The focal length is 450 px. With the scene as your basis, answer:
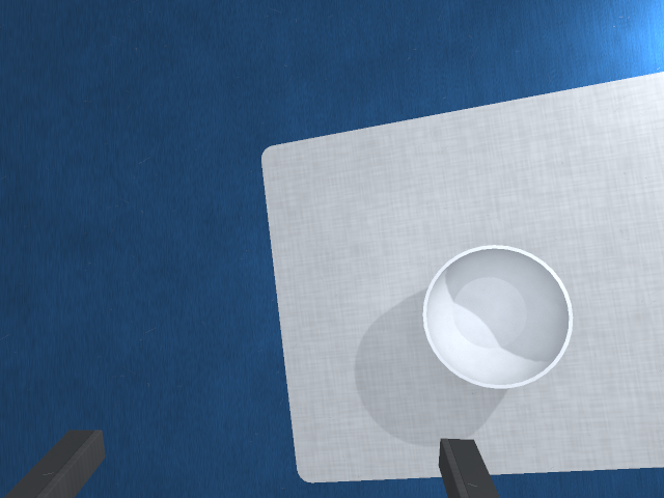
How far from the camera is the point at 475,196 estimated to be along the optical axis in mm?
424

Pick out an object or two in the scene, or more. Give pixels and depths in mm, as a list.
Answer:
- bowl (497, 316): 411 mm

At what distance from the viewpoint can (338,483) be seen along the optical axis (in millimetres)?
434

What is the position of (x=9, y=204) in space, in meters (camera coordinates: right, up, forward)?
(-0.378, 0.052, 0.525)

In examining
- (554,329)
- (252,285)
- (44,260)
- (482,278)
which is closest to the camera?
(554,329)

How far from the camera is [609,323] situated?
15.60 inches

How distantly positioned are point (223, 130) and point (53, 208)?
0.222 m

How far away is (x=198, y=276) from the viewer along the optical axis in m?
0.475

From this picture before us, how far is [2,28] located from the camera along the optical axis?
0.541m

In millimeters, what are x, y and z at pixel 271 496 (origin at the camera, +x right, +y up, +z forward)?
(-61, -247, 446)

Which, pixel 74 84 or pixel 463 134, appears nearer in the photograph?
pixel 463 134

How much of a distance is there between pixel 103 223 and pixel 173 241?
89 millimetres

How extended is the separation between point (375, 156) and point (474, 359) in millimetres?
214

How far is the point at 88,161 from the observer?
1.667ft

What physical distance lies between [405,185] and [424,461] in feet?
0.861

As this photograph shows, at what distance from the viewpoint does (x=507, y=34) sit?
428mm

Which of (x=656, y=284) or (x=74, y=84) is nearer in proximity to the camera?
(x=656, y=284)

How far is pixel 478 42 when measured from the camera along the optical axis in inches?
17.03
